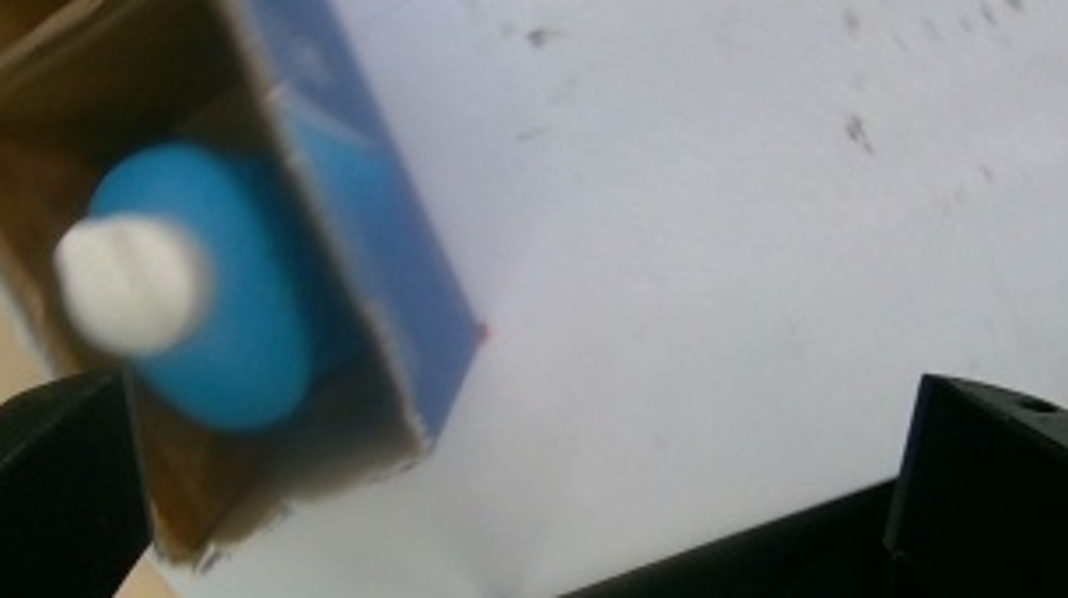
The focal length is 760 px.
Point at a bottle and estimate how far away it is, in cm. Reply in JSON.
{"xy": [197, 285], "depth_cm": 18.6}
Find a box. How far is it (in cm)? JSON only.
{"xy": [68, 54], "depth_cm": 21.2}
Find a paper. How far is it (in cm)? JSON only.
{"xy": [800, 166], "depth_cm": 33.8}
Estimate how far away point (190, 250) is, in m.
0.19
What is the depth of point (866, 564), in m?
0.52
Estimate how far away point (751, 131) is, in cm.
33.6
